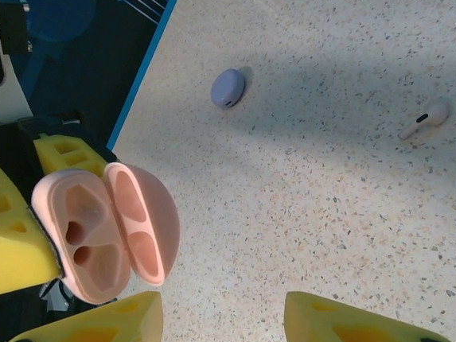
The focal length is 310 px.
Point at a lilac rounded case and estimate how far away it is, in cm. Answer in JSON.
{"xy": [227, 87], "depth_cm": 37.5}
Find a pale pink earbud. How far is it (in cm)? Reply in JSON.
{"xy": [424, 121], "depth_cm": 20.6}
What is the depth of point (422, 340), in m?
0.06
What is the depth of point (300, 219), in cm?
27.0
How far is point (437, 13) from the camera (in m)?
0.23
